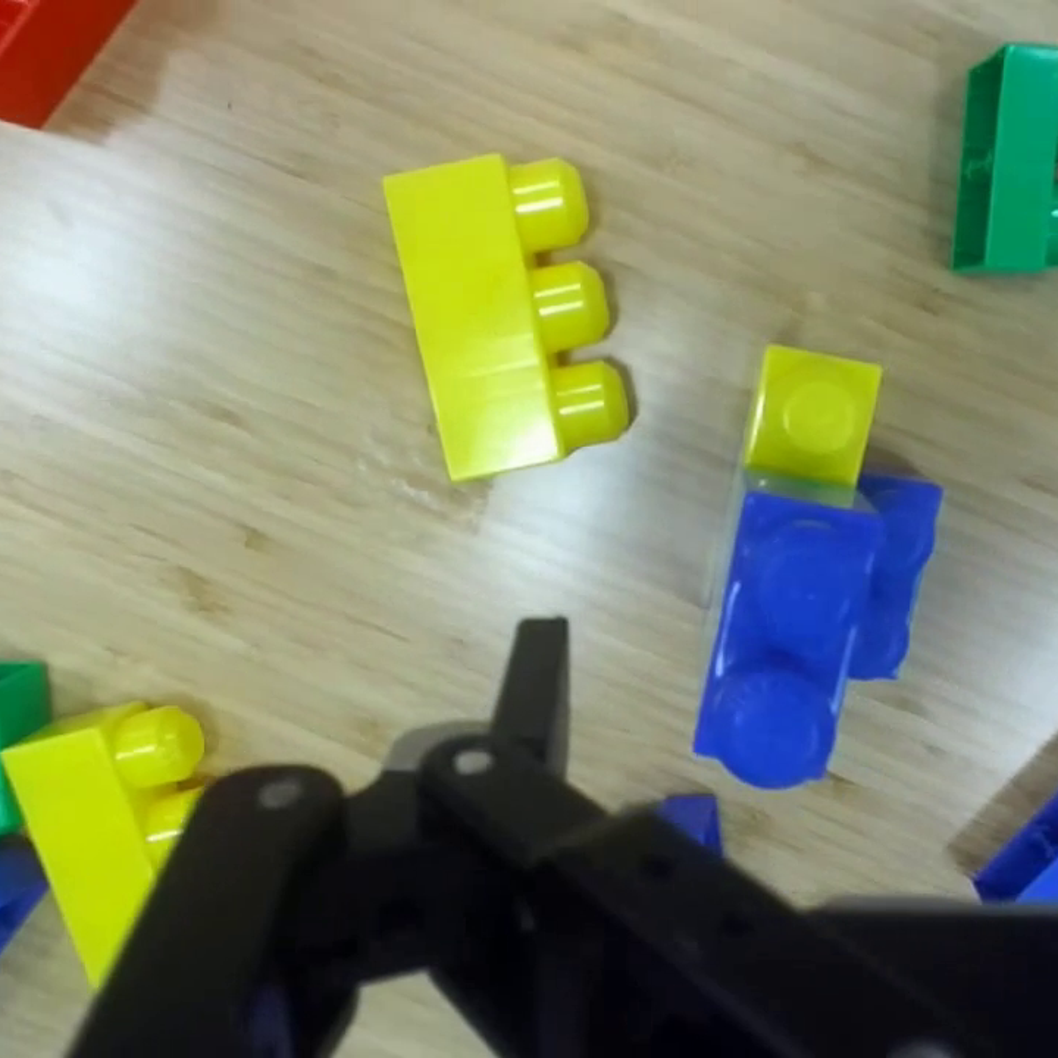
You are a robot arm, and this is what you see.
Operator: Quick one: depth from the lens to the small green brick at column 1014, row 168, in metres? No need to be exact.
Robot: about 0.31 metres
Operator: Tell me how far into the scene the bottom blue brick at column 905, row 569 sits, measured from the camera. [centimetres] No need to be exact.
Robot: about 32 centimetres
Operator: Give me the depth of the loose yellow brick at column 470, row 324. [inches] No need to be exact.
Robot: about 13 inches
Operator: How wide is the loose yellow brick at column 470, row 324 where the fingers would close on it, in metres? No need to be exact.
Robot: about 0.06 metres
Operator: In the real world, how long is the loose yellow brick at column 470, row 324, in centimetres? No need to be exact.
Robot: about 9 centimetres
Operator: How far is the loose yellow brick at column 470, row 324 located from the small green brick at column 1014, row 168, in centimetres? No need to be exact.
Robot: about 17 centimetres
